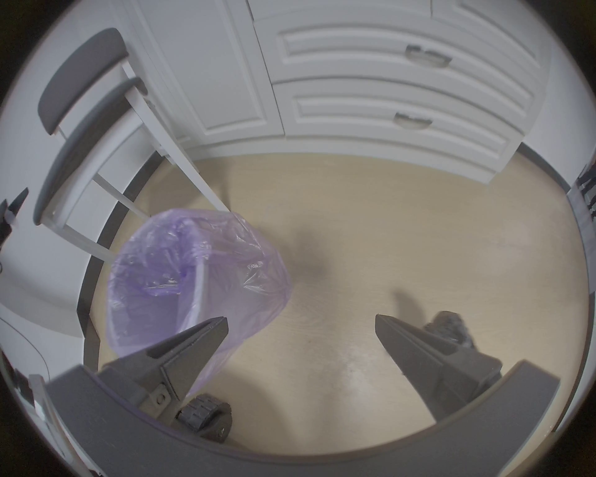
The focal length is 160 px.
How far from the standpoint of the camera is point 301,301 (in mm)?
346

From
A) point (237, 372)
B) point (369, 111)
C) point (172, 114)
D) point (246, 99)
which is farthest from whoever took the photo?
point (172, 114)

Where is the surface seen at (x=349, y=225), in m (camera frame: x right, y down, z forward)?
(0.133, -0.035, 0.405)

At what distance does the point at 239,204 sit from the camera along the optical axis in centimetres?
50.8

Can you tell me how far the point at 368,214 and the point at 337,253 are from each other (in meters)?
0.142

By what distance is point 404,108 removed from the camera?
0.992 feet

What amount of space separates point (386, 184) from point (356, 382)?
20.32 inches

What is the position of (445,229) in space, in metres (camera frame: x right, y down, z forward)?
(0.405, -0.025, 0.345)

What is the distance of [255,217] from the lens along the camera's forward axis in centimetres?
47.2

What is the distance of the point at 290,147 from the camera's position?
55.4 centimetres

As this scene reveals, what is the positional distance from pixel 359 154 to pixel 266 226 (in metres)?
0.403

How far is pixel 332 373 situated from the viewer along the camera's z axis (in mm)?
264

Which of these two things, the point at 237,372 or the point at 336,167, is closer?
the point at 237,372

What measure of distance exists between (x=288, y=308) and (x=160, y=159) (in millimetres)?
1287

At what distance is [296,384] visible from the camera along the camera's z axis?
10.37 inches

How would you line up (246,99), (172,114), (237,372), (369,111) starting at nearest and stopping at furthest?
(237,372)
(369,111)
(246,99)
(172,114)

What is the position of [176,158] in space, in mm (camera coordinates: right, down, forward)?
(-270, -179, 279)

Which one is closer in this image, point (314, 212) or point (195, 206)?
point (314, 212)

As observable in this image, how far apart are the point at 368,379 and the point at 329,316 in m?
0.161

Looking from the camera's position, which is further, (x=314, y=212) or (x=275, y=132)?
(x=275, y=132)

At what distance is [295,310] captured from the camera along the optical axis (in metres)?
0.340

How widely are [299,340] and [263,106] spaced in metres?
0.652

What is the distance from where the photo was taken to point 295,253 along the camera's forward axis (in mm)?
400
